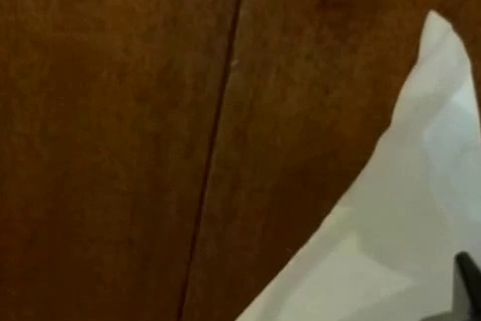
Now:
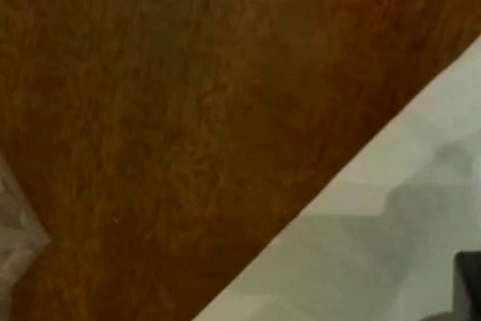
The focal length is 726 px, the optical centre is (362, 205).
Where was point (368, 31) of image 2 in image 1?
out of view
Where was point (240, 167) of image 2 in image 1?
out of view
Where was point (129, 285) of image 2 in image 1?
out of view
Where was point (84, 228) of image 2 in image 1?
out of view
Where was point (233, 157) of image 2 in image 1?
out of view
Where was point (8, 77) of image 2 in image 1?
out of view
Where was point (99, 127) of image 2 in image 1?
out of view
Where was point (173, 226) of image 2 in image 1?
out of view
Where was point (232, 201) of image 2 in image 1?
out of view
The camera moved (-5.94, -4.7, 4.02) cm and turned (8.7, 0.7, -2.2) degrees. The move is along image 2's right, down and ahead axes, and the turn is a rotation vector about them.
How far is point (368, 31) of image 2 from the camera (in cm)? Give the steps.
Same point in image 1: out of view, so can't triangulate
Depth by eye ≈ 19.3 cm
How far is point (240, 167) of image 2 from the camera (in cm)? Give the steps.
Same point in image 1: out of view, so can't triangulate
Depth by eye ≈ 20.5 cm
